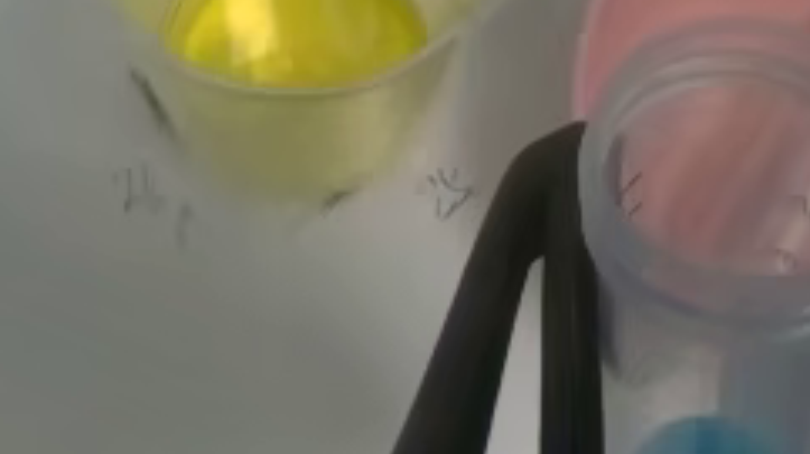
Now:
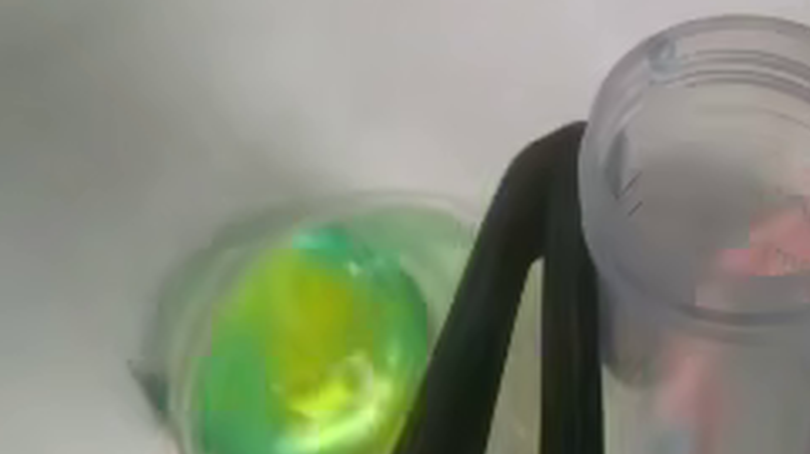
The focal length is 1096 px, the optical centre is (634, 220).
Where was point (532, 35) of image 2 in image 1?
out of view
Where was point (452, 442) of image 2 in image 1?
on the gripper
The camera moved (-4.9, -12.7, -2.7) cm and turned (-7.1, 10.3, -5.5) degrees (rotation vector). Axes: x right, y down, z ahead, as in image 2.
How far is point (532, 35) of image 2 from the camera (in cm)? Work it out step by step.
In image 1: out of view, so can't triangulate
Estimated depth ≈ 33.8 cm
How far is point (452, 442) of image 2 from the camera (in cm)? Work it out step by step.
In image 1: it moves with the camera, so can't triangulate
Estimated depth ≈ 8.6 cm
